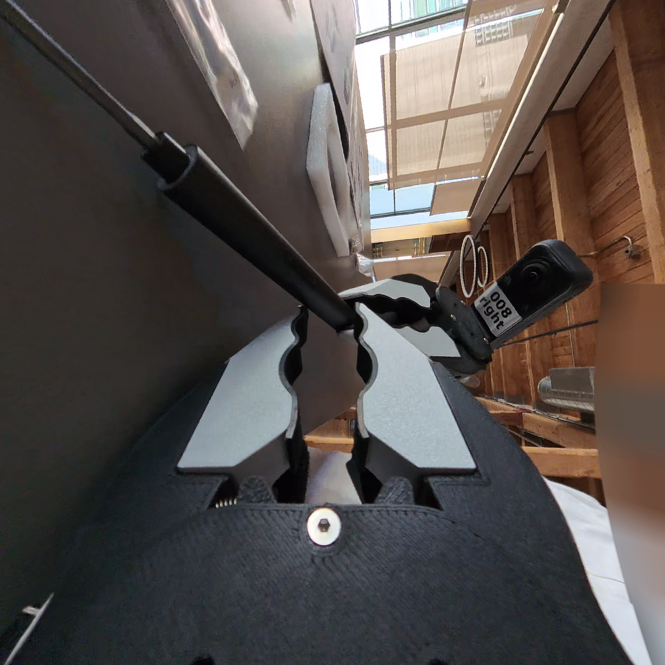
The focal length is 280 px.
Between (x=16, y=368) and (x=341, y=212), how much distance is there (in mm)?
332

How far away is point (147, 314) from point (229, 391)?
0.031 m

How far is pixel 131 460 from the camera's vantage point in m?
0.065

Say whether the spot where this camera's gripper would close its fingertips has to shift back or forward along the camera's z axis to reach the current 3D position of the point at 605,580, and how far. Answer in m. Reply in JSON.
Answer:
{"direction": "forward", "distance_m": 0.021}

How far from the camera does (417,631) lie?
1.54 inches

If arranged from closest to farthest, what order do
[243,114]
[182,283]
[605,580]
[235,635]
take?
[235,635] < [182,283] < [243,114] < [605,580]

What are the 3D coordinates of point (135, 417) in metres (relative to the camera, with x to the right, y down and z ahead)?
(-0.051, 0.022, 0.072)

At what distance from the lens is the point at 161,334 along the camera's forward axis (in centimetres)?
8.1

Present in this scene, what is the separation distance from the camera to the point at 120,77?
72mm

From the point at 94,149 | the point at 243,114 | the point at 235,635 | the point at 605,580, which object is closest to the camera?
the point at 235,635

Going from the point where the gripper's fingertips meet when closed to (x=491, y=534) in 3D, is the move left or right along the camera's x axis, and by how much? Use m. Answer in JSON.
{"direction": "right", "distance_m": 0.030}

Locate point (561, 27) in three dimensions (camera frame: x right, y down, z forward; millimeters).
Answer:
(2267, -3009, 2756)

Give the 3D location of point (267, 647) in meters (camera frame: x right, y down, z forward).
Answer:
(-0.009, 0.043, 0.038)

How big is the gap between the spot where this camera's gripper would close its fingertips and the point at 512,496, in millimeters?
113

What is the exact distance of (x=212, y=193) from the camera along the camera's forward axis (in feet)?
0.255

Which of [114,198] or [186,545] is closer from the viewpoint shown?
[186,545]

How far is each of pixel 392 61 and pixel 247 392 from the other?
14.775 ft

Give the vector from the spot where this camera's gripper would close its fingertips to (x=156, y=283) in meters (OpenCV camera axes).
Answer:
(-0.050, 0.000, -0.073)

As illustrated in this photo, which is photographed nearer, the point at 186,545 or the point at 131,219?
the point at 186,545

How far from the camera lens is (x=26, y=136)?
0.053m

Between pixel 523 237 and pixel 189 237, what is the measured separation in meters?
5.833

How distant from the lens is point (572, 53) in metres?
2.961

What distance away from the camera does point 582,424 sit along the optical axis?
2.908 metres

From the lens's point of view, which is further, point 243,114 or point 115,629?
point 243,114

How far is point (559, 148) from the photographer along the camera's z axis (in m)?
3.593

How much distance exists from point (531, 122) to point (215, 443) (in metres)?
5.412

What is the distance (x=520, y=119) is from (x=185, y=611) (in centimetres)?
533.0
